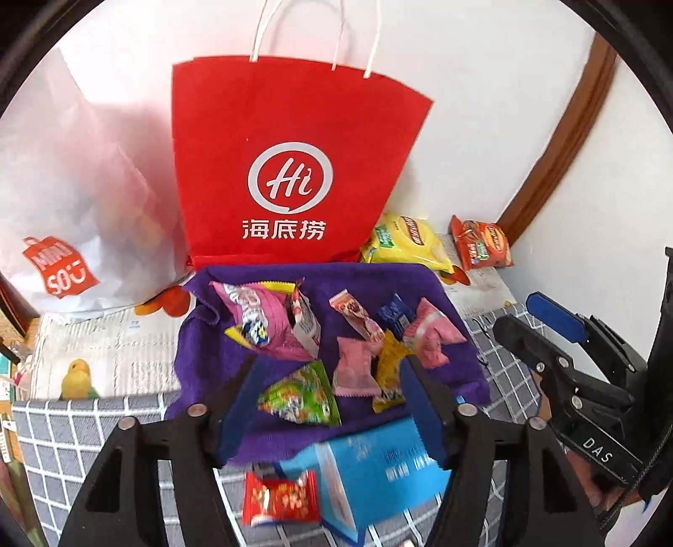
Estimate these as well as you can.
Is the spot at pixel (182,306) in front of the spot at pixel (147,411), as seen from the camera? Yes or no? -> No.
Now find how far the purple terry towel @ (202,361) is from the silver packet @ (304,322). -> 11.1 centimetres.
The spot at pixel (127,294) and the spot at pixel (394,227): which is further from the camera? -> The spot at pixel (394,227).
